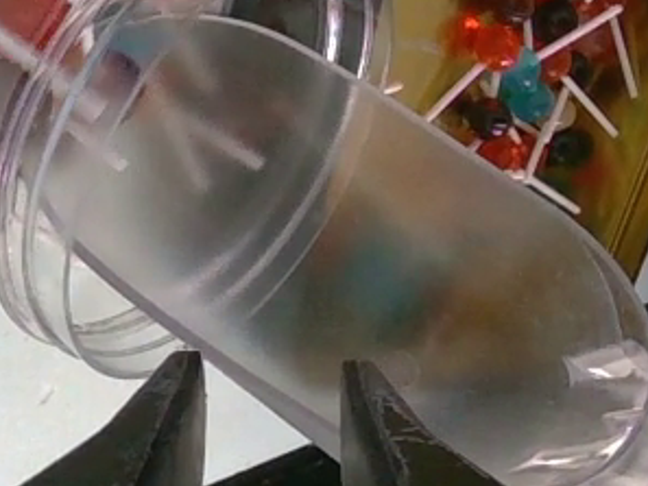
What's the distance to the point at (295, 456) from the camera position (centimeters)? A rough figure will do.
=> 32 centimeters
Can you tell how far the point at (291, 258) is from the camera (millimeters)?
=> 156 millimeters
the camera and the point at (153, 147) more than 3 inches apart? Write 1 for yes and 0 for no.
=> 1
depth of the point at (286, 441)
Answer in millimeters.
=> 313 millimeters
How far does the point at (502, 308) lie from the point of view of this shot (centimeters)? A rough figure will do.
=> 16 centimeters
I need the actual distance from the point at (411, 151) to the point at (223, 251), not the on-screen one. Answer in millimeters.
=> 38 millimeters
